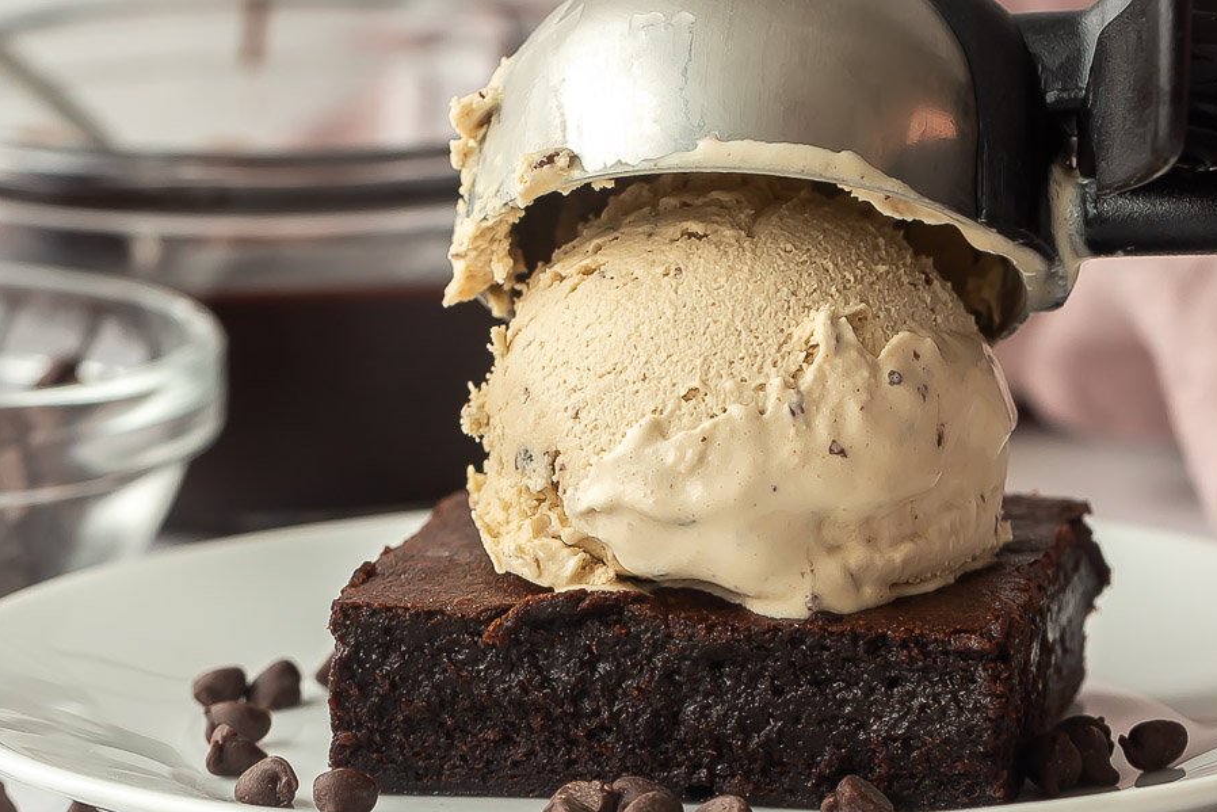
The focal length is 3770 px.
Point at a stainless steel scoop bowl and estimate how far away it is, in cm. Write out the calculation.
Position in the image: (746, 99)
Endpoints: (502, 84), (1063, 178)
Apparent size = √((1063 − 502)² + (178 − 84)²) = 569 px
Actual size ≈ 5.4 cm
Depth = focal length × actual size / apparent size = 3770 × 5.4 / 569 = 35.8 cm
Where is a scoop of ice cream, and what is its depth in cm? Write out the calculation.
Position in the image: (743, 407)
Endpoints: (480, 392), (1011, 422)
Apparent size = √((1011 − 480)² + (422 − 392)²) = 532 px
Actual size ≈ 5.3 cm
Depth = focal length × actual size / apparent size = 3770 × 5.3 / 532 = 37.6 cm
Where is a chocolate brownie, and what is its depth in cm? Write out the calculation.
Position in the image: (704, 673)
Endpoints: (331, 681), (1076, 666)
Apparent size = √((1076 − 331)² + (681 − 666)²) = 745 px
Actual size ≈ 7.3 cm
Depth = focal length × actual size / apparent size = 3770 × 7.3 / 745 = 36.9 cm
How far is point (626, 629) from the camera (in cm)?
36.9
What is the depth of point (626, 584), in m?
0.376
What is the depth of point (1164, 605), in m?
0.432
